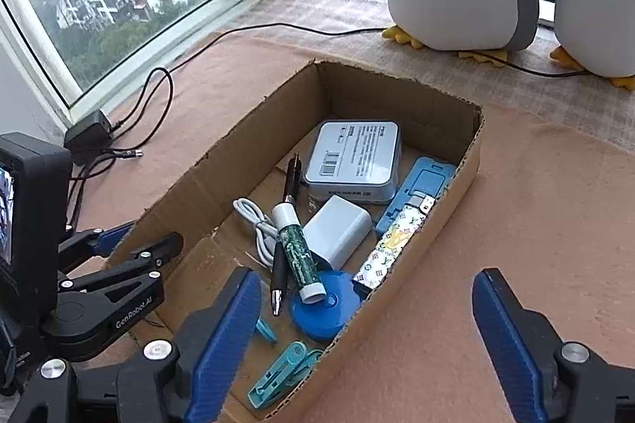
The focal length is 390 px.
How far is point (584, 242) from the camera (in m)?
0.251
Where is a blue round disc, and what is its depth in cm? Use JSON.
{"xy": [323, 319], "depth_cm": 22.8}
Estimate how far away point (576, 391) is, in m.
0.059
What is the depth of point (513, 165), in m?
0.308
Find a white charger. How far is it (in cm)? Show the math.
Position in the image: (340, 225)
Opposite edges: (317, 212), (356, 247)
Span in the image = sqrt((356 - 317)^2 + (247 - 212)^2) = 52 px
True span: about 3.7 cm
Distance from the camera = focal length * true span / span in the image = 390 * 3.7 / 52 = 27.8 cm
